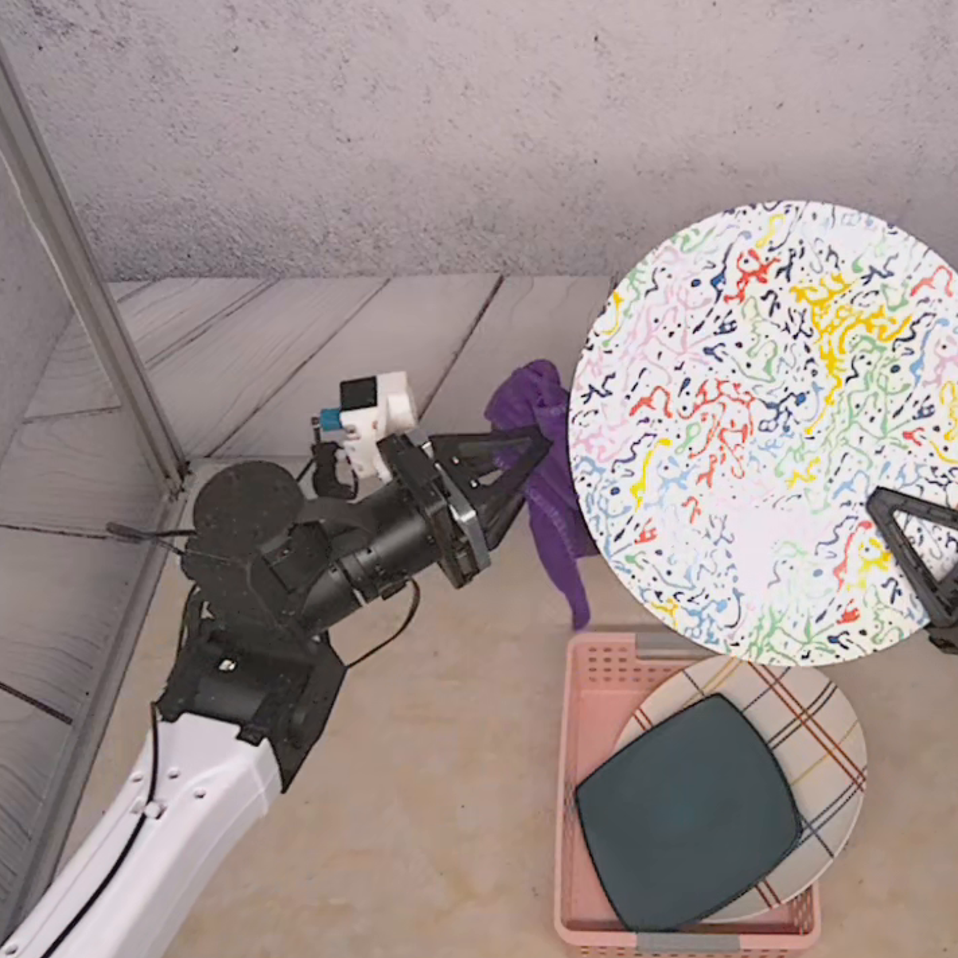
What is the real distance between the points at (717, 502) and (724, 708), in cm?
41.2
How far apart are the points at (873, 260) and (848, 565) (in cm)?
17.0
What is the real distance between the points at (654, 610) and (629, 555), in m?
0.03
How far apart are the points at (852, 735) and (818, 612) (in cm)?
34.6
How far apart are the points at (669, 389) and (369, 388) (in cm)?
22.3
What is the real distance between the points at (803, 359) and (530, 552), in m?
0.21
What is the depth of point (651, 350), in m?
0.55
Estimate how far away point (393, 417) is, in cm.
66.2
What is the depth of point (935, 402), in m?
0.57
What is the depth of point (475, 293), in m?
1.10
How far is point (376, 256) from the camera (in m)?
1.06
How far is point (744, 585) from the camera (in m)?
0.56
